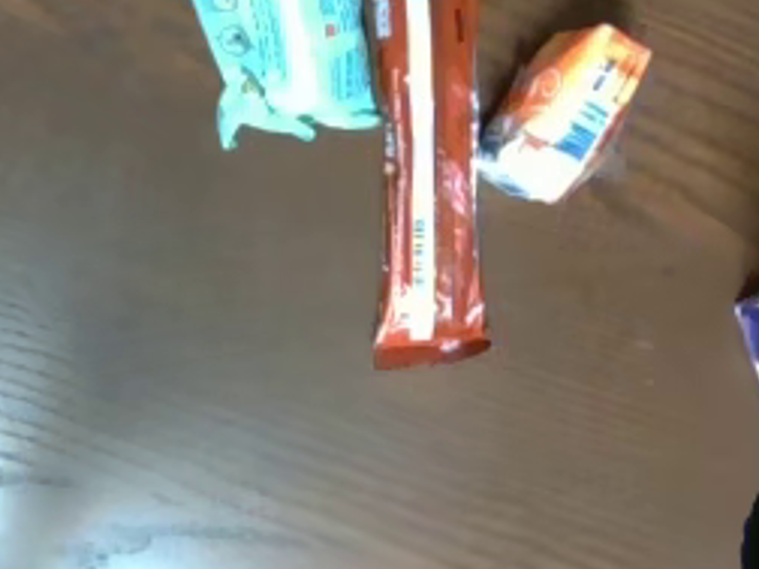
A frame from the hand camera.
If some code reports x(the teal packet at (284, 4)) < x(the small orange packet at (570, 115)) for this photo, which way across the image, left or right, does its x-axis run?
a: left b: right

b

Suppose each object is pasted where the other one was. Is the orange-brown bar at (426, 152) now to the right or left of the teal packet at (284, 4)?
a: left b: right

a

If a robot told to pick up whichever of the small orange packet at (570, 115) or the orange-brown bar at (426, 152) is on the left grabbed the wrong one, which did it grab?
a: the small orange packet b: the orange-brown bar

a

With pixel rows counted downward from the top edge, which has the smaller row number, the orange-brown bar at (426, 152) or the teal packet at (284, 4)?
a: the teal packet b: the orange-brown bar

a

